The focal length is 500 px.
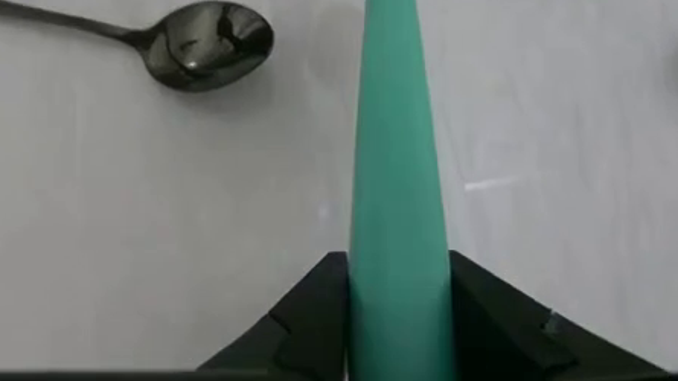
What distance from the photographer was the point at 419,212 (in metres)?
0.090

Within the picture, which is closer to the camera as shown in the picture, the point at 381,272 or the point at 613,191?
the point at 381,272

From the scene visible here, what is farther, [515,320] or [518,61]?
[518,61]

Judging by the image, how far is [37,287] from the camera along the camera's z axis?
0.177 m

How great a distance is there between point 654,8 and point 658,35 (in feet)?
0.043

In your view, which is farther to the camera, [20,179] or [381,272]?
[20,179]

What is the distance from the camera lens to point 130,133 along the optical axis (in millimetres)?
189

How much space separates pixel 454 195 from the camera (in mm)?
189

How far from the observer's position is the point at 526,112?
19.7 centimetres

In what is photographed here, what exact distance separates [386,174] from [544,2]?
0.518 feet

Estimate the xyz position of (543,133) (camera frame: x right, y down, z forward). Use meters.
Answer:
(0.082, -0.023, 0.195)

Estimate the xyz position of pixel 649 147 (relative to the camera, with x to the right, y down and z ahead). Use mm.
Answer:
(125, -18, 195)

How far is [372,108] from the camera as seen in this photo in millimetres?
105

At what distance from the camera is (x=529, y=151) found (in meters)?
0.194

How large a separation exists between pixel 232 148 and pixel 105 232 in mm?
55

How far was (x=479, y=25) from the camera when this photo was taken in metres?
0.204

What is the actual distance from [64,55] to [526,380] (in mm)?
204

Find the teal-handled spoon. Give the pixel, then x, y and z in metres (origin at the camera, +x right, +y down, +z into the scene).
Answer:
(396,214), at (0.011, 0.004, 0.090)
